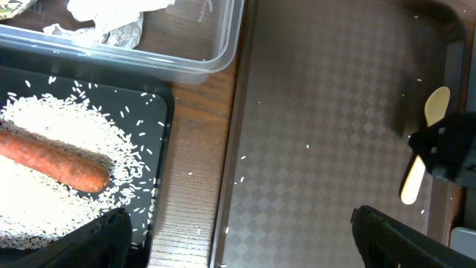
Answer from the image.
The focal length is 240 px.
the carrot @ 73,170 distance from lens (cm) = 21
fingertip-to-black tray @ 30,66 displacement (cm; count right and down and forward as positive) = (-20, -3, 16)
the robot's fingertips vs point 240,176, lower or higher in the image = lower
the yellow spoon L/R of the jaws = right
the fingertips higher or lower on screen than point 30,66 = lower
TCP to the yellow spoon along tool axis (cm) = 23
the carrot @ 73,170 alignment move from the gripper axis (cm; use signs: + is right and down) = (-15, 5)
